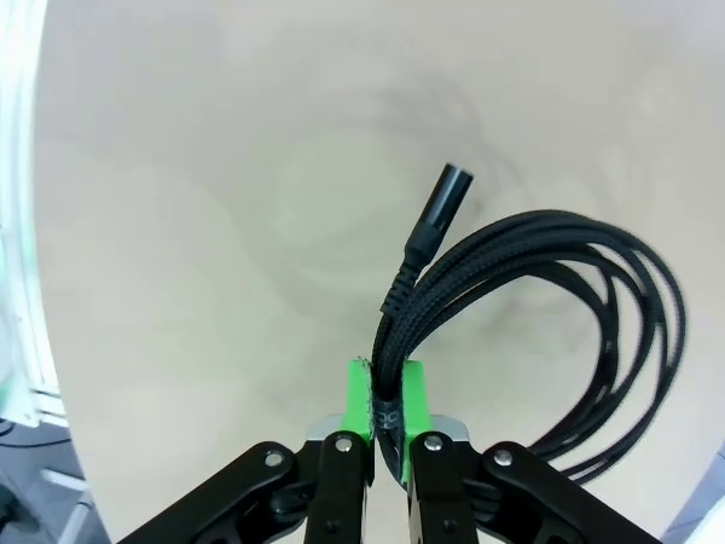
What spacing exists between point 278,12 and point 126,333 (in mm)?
193

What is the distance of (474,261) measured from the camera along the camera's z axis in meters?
0.135

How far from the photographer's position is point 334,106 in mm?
199

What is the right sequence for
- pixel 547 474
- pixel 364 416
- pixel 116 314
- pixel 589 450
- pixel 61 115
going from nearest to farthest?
pixel 547 474 < pixel 364 416 < pixel 61 115 < pixel 116 314 < pixel 589 450

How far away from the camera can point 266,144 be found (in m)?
0.203

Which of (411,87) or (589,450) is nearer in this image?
(411,87)

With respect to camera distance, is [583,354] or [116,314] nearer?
[116,314]

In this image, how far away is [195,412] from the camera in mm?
250

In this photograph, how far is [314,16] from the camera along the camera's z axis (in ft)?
0.603

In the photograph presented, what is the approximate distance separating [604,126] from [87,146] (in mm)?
281

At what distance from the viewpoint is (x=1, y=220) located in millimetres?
337

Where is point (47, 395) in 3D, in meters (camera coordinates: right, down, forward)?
(-0.371, 0.141, 0.404)

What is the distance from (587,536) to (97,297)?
254mm

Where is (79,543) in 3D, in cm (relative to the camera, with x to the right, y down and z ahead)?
(-129.1, 120.5, 139.1)

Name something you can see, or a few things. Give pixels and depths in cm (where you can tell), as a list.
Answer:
- braided strands (609, 339)
- black plug (436, 206): 13.4 cm

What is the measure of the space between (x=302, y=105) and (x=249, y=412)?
0.586 ft

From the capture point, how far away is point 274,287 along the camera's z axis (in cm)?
22.7

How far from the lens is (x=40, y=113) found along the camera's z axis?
0.184m
